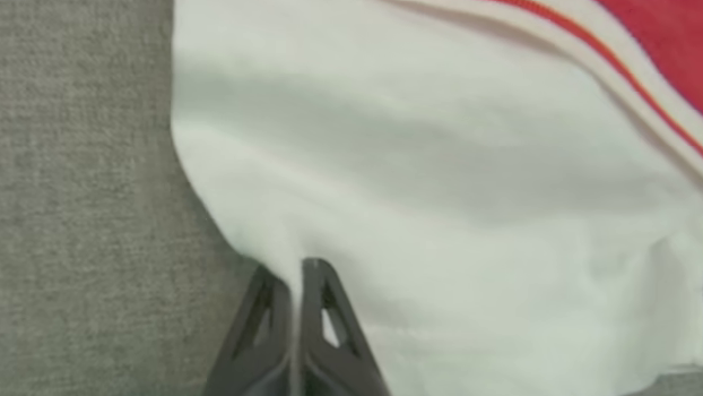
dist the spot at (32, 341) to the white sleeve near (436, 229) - 8.8 centimetres
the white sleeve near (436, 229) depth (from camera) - 12.9 centimetres
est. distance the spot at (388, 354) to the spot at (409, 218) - 3.1 centimetres
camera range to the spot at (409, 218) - 12.7 centimetres
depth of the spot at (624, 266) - 14.8 centimetres
